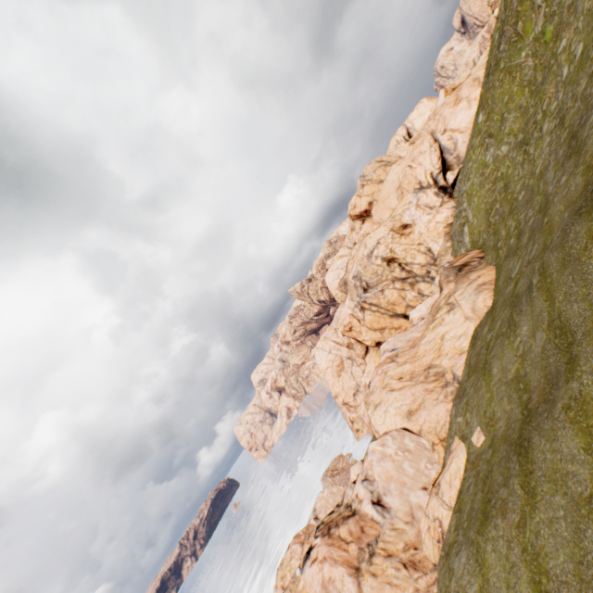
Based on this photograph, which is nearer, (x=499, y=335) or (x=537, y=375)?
(x=537, y=375)

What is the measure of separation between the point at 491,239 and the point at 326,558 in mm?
28448

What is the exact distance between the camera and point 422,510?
17.1 m

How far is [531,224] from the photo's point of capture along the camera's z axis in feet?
63.3

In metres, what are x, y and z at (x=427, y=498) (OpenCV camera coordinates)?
(7.73, 11.94, 17.48)

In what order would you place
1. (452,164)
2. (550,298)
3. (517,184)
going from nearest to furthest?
(550,298), (517,184), (452,164)

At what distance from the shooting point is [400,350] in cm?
3250

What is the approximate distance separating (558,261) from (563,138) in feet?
43.6

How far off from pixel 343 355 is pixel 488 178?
51875 mm

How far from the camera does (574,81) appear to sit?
1909cm

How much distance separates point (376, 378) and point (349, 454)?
45.4 meters

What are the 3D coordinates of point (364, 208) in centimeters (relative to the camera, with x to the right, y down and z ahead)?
(1550, -1993, 6750)

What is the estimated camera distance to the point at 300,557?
36.9 meters

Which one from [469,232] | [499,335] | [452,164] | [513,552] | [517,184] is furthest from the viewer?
[452,164]

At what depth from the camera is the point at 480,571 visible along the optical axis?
1073cm

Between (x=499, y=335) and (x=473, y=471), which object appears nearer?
(x=473, y=471)

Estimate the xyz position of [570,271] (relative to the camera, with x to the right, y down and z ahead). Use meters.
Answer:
(9.24, -0.86, 10.01)

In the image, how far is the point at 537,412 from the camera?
35.0 feet

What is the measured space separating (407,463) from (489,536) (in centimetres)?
979

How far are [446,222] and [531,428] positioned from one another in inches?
1553

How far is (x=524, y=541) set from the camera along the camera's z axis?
909cm

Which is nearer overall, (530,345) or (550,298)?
(550,298)

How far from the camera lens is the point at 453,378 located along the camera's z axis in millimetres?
22625
